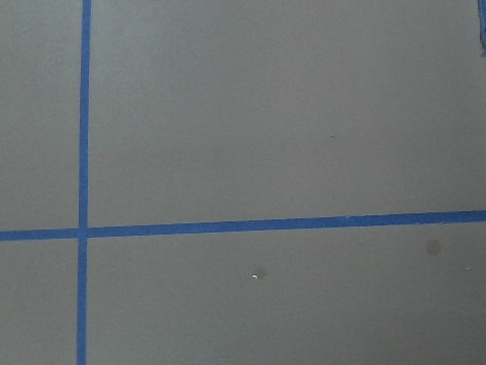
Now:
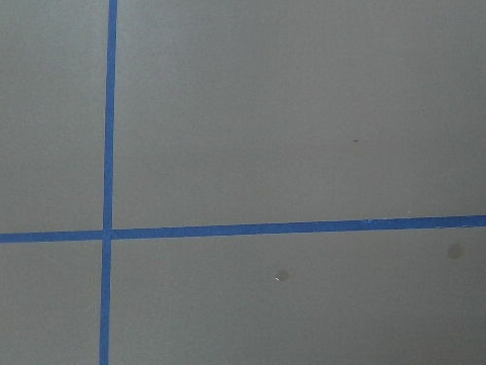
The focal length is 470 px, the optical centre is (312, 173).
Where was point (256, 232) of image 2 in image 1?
[233, 229]
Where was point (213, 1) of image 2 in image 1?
out of view
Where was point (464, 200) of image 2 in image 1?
[442, 196]
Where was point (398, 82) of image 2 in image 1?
[376, 77]
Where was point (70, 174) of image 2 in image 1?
[44, 172]
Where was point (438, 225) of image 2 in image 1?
[416, 222]
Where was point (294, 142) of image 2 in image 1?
[272, 138]
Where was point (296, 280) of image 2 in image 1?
[274, 278]
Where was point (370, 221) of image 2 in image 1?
[348, 218]
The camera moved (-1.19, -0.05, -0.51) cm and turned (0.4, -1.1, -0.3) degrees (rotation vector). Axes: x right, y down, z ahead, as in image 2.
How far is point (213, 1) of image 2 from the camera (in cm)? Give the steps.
In image 1: out of view, so can't triangulate
Depth ≈ 48.9 cm
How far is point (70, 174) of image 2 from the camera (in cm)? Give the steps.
In image 1: (44, 172)
Lens distortion: small
Without the rotation = (44, 172) rotated by (-0.4, 1.1, 0.3) degrees = (56, 174)
Shift in x = 56 − 70 = -14 px
Pixels from centre = 56 − 312 = -256 px
Depth = (focal length × move right − pixels from centre × move ahead) ÷ shift = (470 × (-1.19) − (-256) × (-0.51)) ÷ (-14) = (-559.3 − 130.56) ÷ (-14) = -689.86 ÷ (-14) = 49.3 cm
